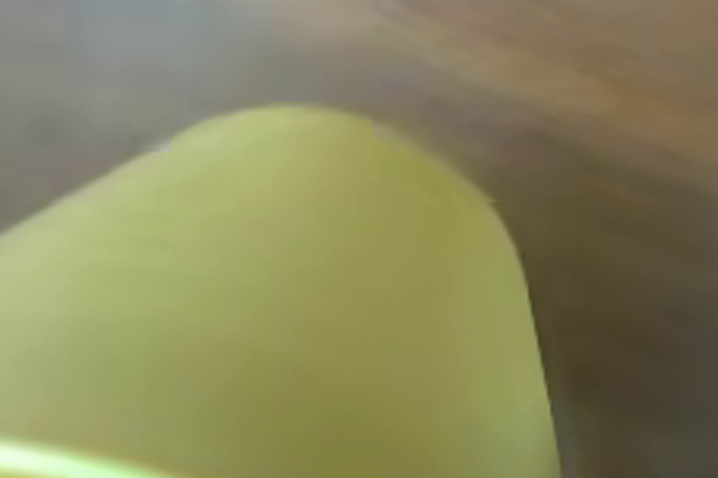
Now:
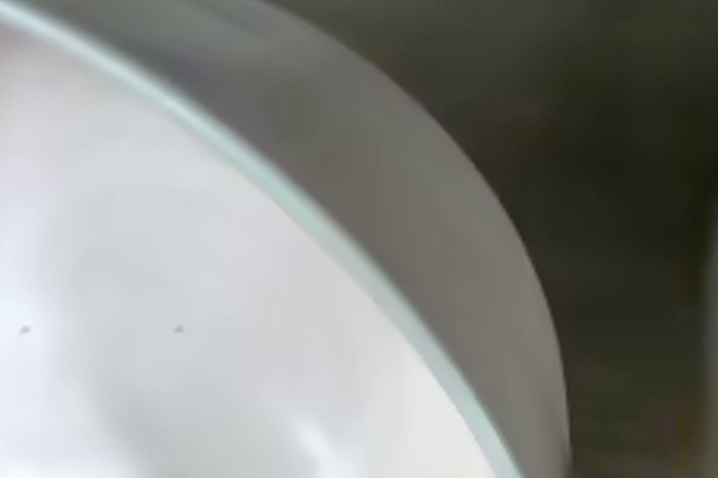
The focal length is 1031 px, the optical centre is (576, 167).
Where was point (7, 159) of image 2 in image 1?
out of view
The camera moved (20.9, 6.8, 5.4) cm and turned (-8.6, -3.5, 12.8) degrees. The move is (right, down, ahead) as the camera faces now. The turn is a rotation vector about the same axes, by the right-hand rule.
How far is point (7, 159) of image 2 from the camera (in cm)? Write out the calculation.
Match in image 1: out of view, so can't triangulate
Depth ≈ 12.3 cm
